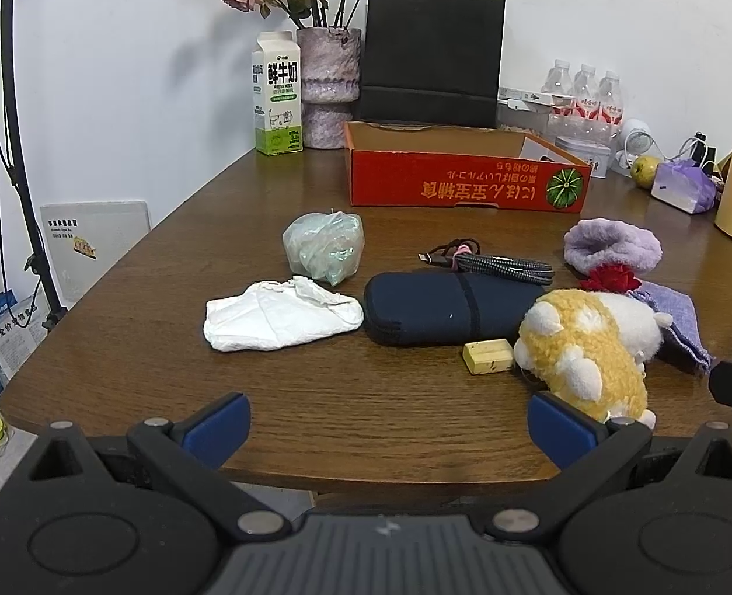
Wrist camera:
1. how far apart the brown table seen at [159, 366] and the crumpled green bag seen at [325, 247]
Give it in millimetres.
Estimated: 154mm.
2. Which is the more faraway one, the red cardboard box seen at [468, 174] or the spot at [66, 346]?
The red cardboard box seen at [468, 174] is further away.
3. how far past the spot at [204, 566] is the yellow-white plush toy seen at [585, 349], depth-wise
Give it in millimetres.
I'd say 173mm.
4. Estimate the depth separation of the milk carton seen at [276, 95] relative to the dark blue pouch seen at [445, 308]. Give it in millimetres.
The gap is 423mm.
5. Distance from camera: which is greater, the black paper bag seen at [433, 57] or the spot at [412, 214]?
The black paper bag seen at [433, 57].
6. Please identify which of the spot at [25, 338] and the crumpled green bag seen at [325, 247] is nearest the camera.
Pretty sure it's the crumpled green bag seen at [325, 247].
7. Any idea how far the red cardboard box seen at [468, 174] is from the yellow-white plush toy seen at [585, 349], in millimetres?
About 347mm, straight-line.
